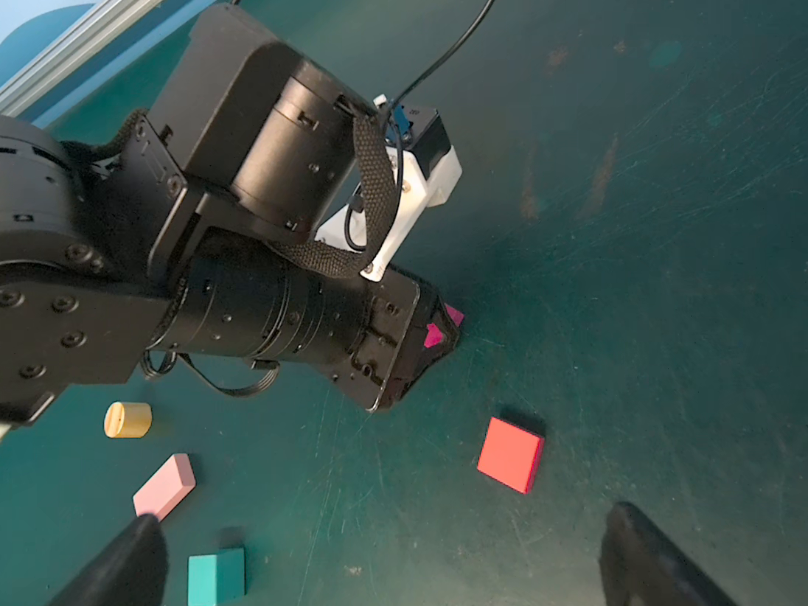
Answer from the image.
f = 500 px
[request] Suppose scene points in front of the lens get negative z values. Which object's z is the minimum of the two, the red cube located at 510,453 or the pink block located at 161,493? Format: JSON
[reply] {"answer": "the pink block"}
[request] Where would you grab the teal cube located at 220,570, its right or left side, to pull it out toward the nearest side edge of the image? Format: JSON
[reply] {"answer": "left"}
[request] To crop this photo so the red cube located at 510,453 stays in but the teal cube located at 220,570 is cut off, which side should I trim from, left or right? Format: JSON
[reply] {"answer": "left"}
[request] Numbering the items starting from the image's left edge, which gets number 1, the red cube located at 510,453 or the pink block located at 161,493? Format: JSON
[reply] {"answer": "the pink block"}
[request] A horizontal line sweeps down the photo from the top edge. Which of the red cube located at 510,453 or the teal cube located at 220,570 does it touch first? Format: JSON
[reply] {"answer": "the red cube"}
[request] Sorting objects by depth in ascending order, with depth measured from the camera, which comes first, the red cube located at 510,453 or the pink block located at 161,493? Format: JSON
[reply] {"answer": "the red cube"}
